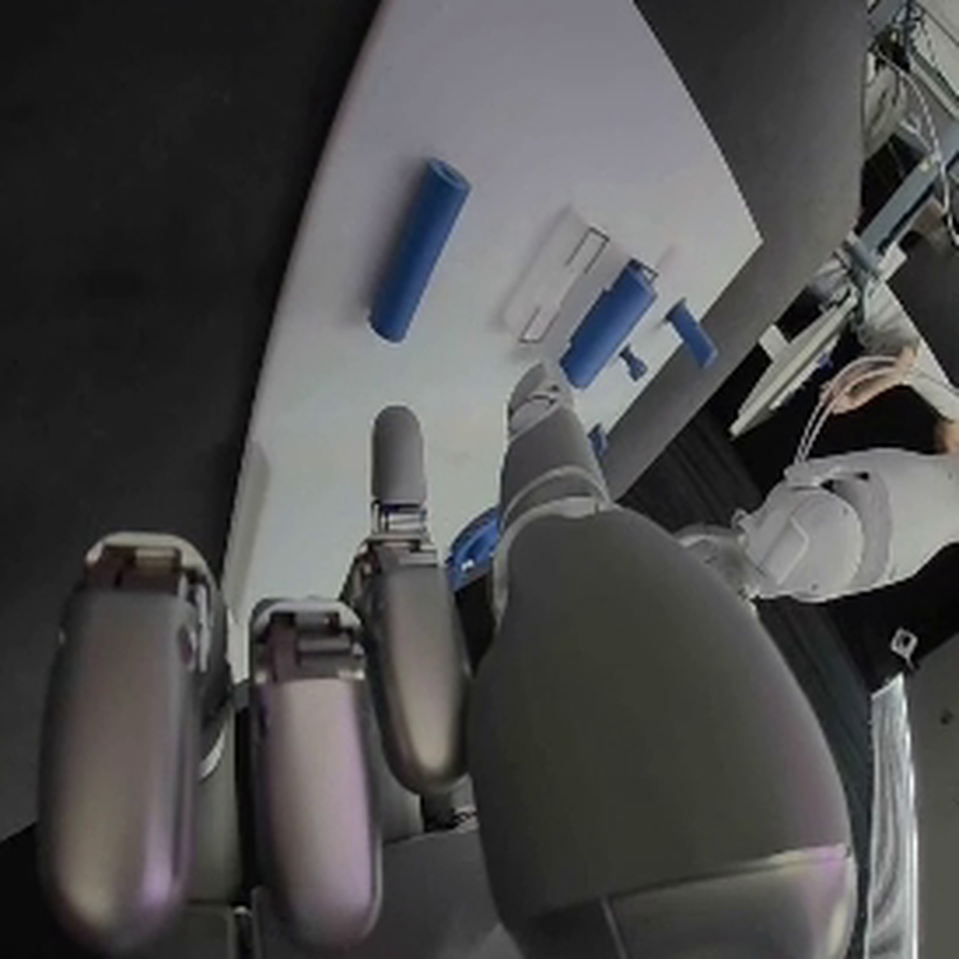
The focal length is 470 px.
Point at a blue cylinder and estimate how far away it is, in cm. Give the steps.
Position in the image: (442, 194)
Endpoints: (378, 335), (452, 169)
Apparent size = sqrt((452 - 378)^2 + (335 - 169)^2) = 182 px
Actual size: about 5.0 cm
Distance from the camera = focal length * actual size / apparent size = 470 * 5.0 / 182 = 12.9 cm
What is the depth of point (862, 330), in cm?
124.0
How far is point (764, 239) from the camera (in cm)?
34.9
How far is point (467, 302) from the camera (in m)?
0.185
